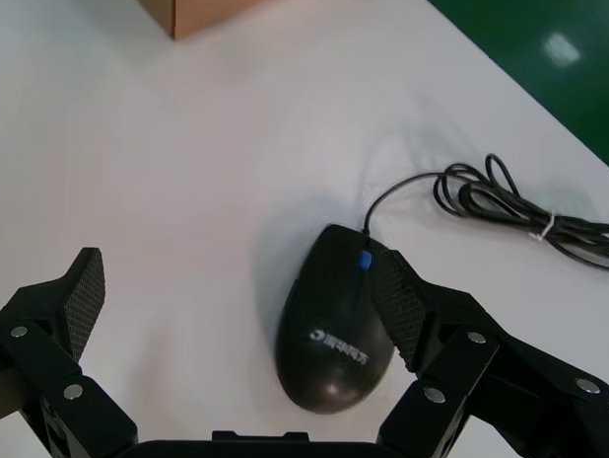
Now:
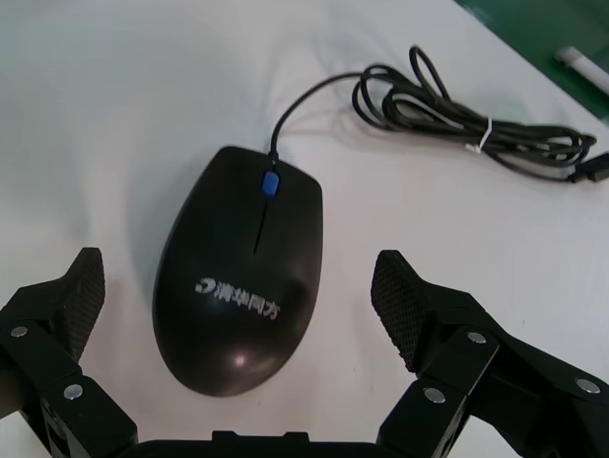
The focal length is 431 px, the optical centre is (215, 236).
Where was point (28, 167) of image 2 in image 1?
[188, 229]
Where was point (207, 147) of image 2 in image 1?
[315, 222]
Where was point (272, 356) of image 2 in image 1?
[357, 391]
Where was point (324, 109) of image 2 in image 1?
[409, 194]
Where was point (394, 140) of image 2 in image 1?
[467, 225]
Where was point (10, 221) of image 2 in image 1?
[176, 268]
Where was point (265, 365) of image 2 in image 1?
[352, 398]
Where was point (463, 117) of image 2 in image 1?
[529, 211]
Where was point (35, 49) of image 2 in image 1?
[194, 137]
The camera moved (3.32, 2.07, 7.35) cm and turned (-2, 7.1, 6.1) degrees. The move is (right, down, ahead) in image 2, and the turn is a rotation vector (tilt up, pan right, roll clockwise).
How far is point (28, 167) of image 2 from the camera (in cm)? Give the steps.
In image 1: (188, 229)
Lens distortion: small
Without the rotation = (188, 229) rotated by (2, -7.1, -6.1) degrees = (132, 220)
Shift in x = 132 - 28 = 104 px
Pixels from centre = 132 - 215 = -83 px
Depth = (focal length * move right - pixels from centre * move ahead) / shift = (431 * 3.32 - (-83) * 7.35) / 104 = (1430.92 - (-610.05)) / 104 = 2040.97 / 104 = 19.6 cm
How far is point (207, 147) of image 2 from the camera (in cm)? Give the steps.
In image 1: (315, 222)
Lens distortion: small
Without the rotation = (315, 222) rotated by (2, -7.1, -6.1) degrees = (257, 200)
Shift in y = 200 - 147 = 53 px
Pixels from centre = 200 - 236 = -36 px
Depth = (focal length * move down - pixels from centre * move ahead) / shift = (431 * 2.07 - (-36) * 7.35) / 53 = (892.17 - (-264.6)) / 53 = 1156.77 / 53 = 21.8 cm
